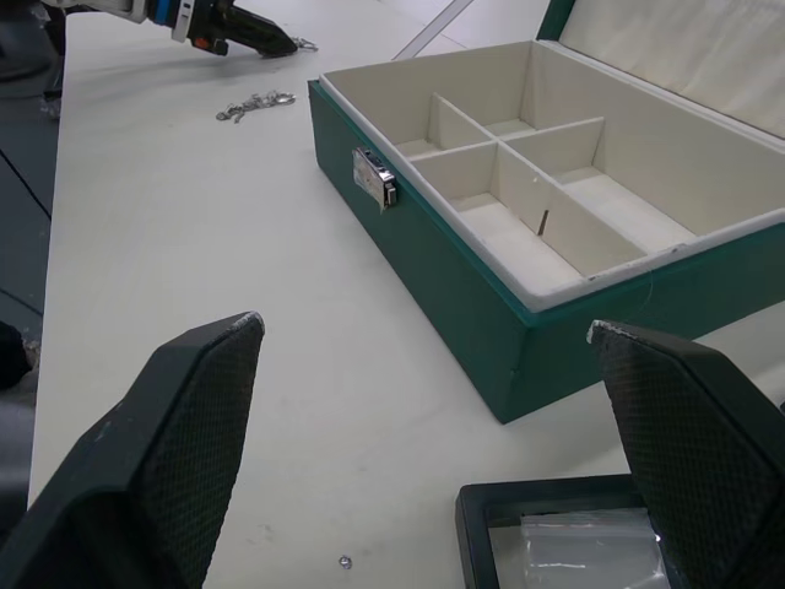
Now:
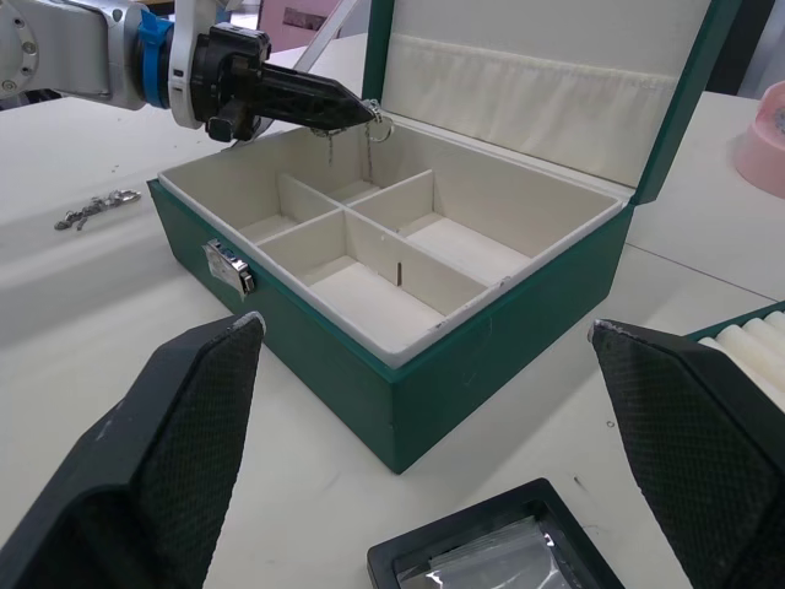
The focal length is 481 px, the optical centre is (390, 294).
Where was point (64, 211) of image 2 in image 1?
[227, 103]
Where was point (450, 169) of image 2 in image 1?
[626, 121]
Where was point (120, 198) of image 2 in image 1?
[277, 99]
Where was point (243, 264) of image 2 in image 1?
[390, 175]
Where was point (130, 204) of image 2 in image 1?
[285, 106]
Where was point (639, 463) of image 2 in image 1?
on the gripper
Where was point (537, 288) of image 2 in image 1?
[713, 266]
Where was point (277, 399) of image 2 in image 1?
[395, 320]
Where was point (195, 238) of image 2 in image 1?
[344, 144]
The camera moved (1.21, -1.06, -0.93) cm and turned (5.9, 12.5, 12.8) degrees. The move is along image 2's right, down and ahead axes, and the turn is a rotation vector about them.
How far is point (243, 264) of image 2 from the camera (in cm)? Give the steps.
Same point in image 1: (390, 175)
Lens distortion: small
With the camera's turn undone = (390, 175) rotated by (-5.9, -12.5, -12.8) degrees = (264, 238)
Disparity in y = 238 − 264 = -26 px
Pixels from centre = 238 − 294 = -56 px
Depth = (focal length × move down − pixels from centre × move ahead) / disparity = (481 × (-1.06) − (-56) × (-0.93)) / (-26) = (-509.86 − 52.08) / (-26) = -561.94 / (-26) = 21.6 cm
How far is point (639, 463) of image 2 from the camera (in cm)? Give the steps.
Same point in image 1: it moves with the camera, so can't triangulate
Estimated depth ≈ 8.5 cm
